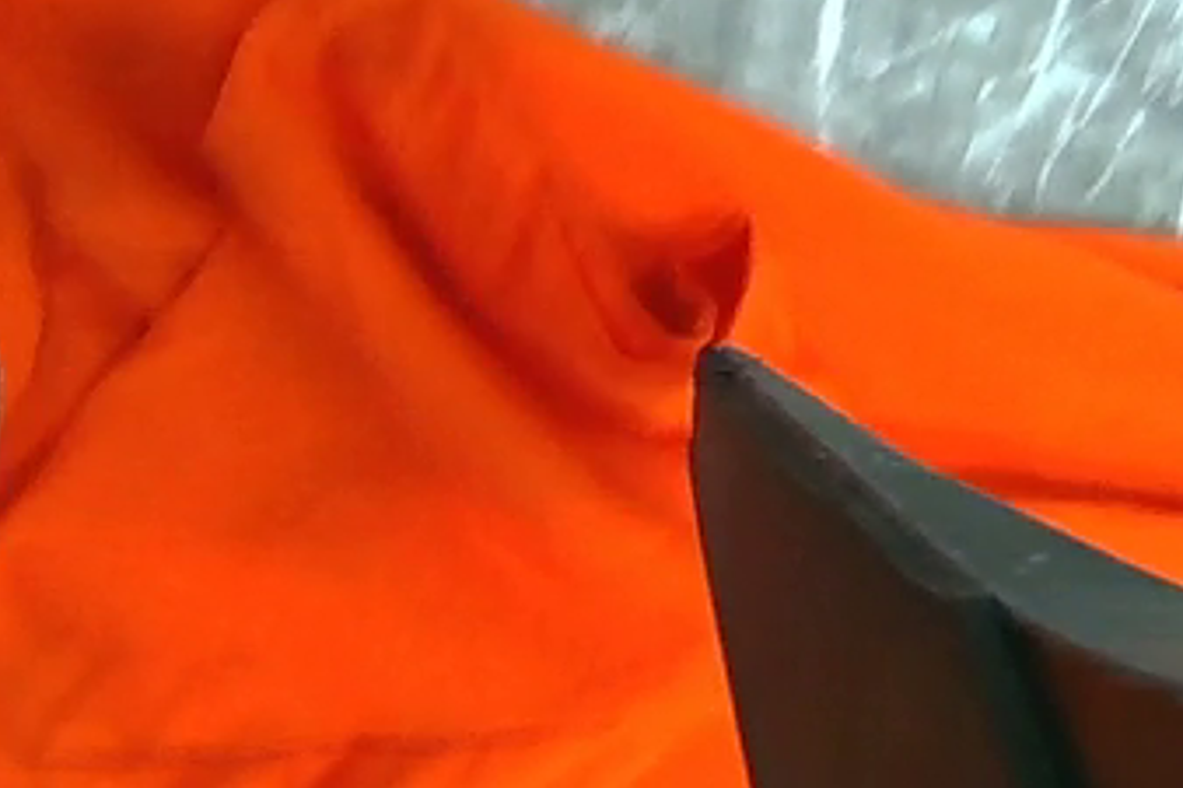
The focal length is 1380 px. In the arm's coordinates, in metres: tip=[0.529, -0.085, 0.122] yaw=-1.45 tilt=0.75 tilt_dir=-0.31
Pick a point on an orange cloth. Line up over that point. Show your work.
Orange cloth: at (348, 267)
Where the gripper would land: (163, 195)
Gap right in the picture: about 0.032 m
Gap up in the picture: about -0.014 m
Picture right, in the arm's axes = (cos(yaw), sin(yaw)) = (cos(-1.45), sin(-1.45)) = (0.121, -0.993)
Picture up, in the arm's axes = (-sin(yaw), cos(yaw)) = (0.993, 0.121)
Move = gap right * picture right + gap up * picture up = 0.032 * (0.121, -0.993) + (-0.014) * (0.993, 0.121) = (-0.010, -0.033) m
Goal = tip + move = (0.529, -0.085) + (-0.010, -0.033) = (0.519, -0.118) m
Length of the move = sqrt((-0.010)^2 + (-0.033)^2) = 0.034 m
Already lined up (within 0.02 m)? 0.034 >= 0.02, so no
